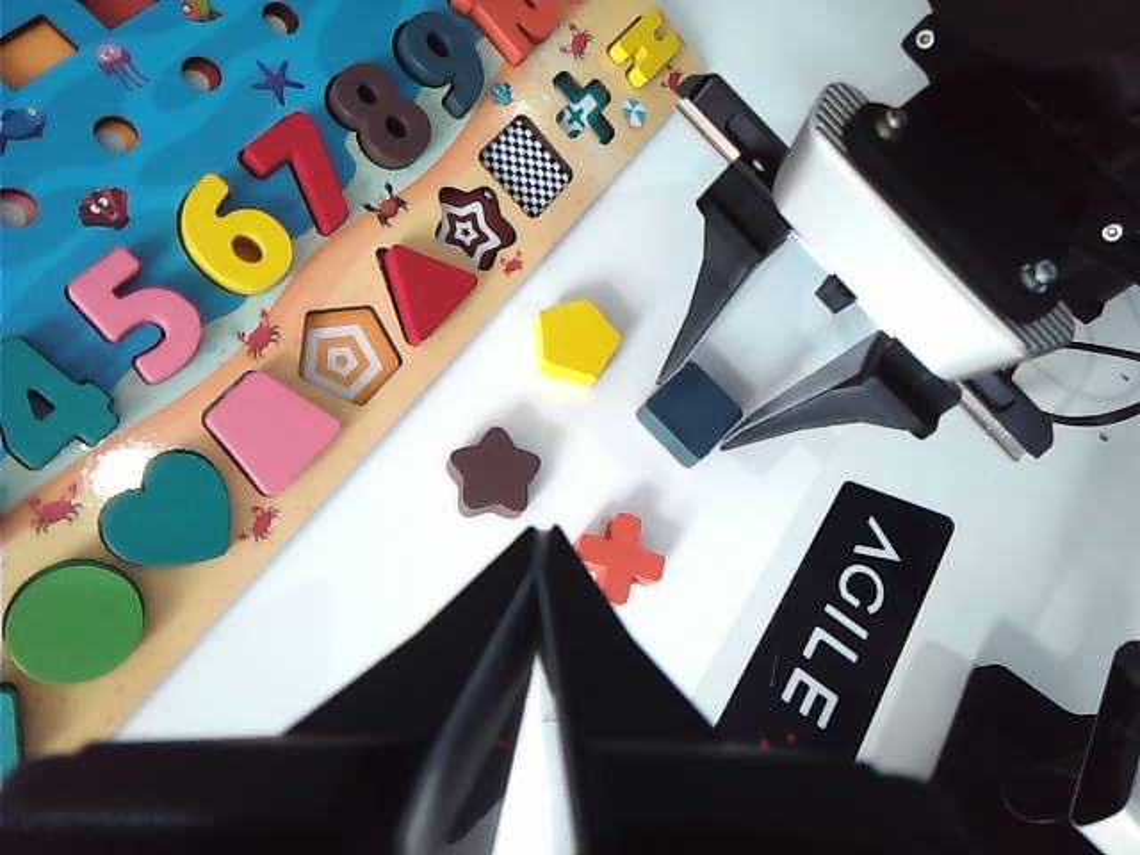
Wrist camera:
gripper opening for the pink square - 1.3 in
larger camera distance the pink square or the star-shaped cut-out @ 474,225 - the star-shaped cut-out
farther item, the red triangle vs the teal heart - the red triangle
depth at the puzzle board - 10.5 in
